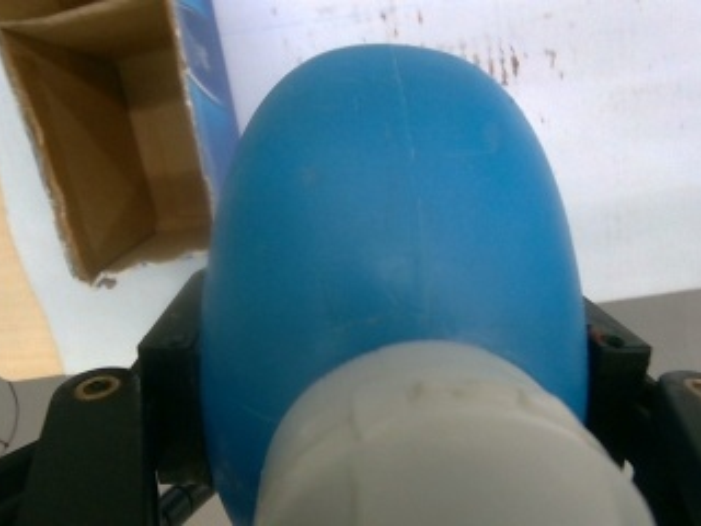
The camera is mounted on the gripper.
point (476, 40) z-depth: 42.5 centimetres
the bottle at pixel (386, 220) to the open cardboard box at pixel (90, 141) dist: 33.9 centimetres
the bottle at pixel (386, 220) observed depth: 7.1 centimetres
